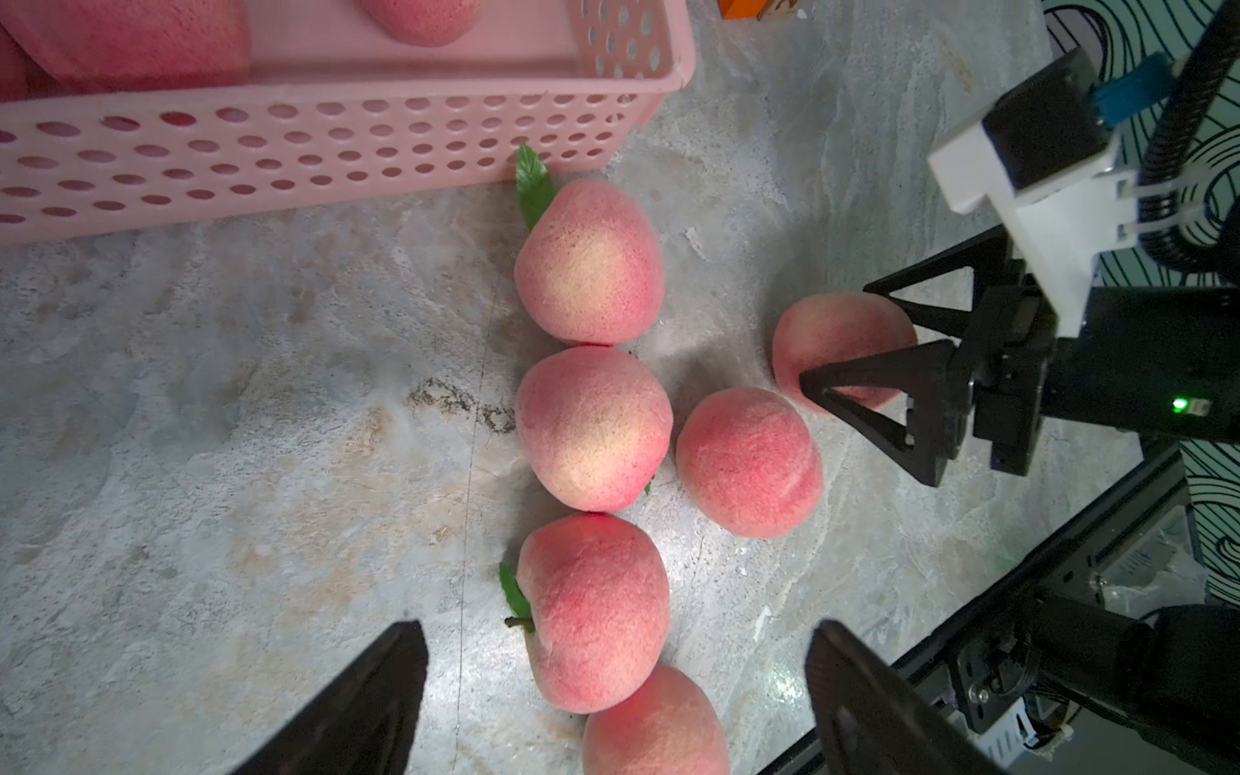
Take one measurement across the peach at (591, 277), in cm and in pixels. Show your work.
Actual size ≈ 7.0 cm
Opposite edges: (552, 335), (640, 206)
Size in the image = √((640 − 552)² + (335 − 206)²) = 156 px
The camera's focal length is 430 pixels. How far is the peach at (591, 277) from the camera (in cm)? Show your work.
Depth = focal length × actual size ÷ size in the image = 430 × 7.0 ÷ 156 = 19.3 cm
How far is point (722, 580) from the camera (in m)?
0.280
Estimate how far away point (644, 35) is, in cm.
20.2
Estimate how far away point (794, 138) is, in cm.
31.2
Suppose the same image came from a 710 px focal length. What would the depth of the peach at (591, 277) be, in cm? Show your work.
Depth = focal length × actual size ÷ size in the image = 710 × 7.0 ÷ 156 = 31.9 cm
